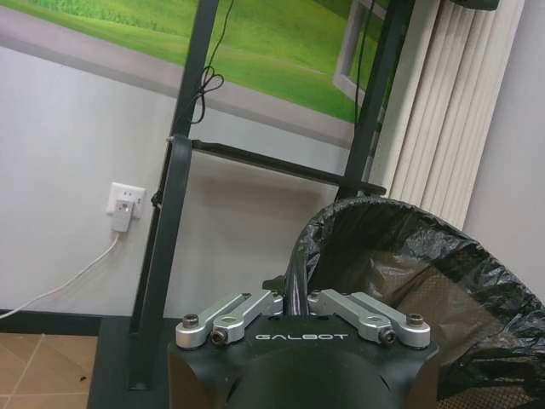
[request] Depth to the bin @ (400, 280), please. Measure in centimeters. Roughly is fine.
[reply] about 29 cm
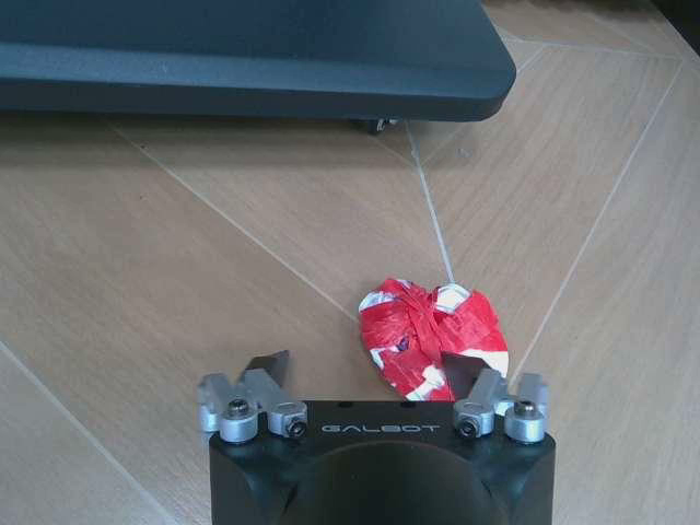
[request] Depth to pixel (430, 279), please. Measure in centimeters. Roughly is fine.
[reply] about 30 cm
